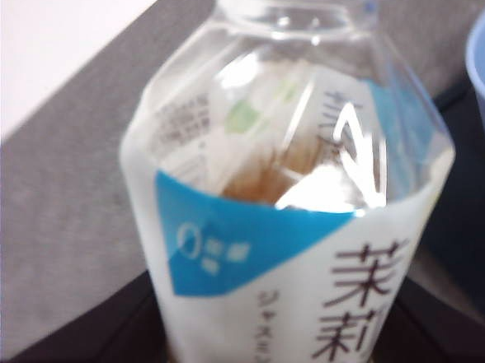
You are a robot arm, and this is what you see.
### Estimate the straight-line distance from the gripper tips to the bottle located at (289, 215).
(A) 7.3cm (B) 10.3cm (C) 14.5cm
(A) 7.3cm

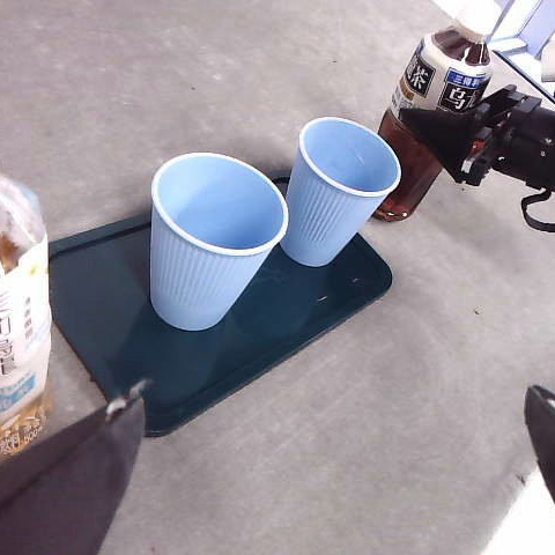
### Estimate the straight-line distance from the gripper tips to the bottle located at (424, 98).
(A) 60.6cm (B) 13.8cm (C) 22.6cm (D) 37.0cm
(D) 37.0cm

